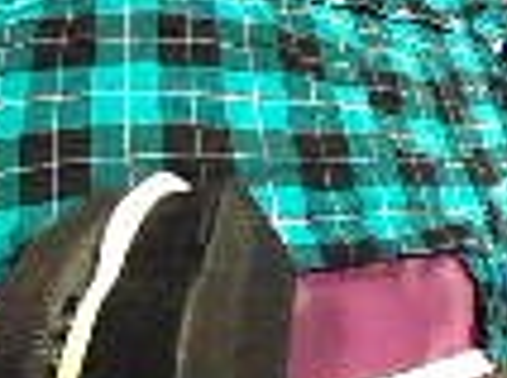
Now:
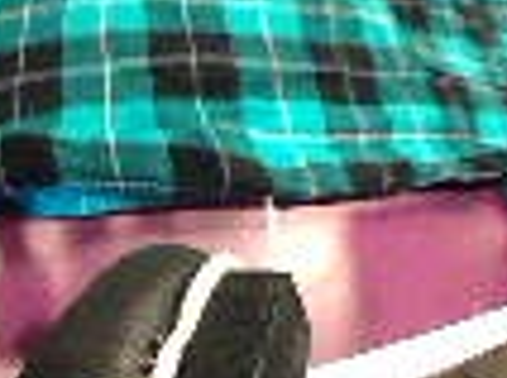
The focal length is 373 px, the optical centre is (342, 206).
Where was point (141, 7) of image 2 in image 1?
[156, 100]
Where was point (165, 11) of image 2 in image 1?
[177, 106]
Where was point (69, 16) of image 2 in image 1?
[95, 107]
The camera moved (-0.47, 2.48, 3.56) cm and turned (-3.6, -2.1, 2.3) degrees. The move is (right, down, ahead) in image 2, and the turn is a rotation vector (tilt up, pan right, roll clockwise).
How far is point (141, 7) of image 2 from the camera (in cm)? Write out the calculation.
Same point in image 1: (156, 100)
Lens distortion: too large to triangulate
Depth ≈ 13.7 cm
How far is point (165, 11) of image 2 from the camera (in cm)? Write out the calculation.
Same point in image 1: (177, 106)
Lens distortion: too large to triangulate
Depth ≈ 14.2 cm
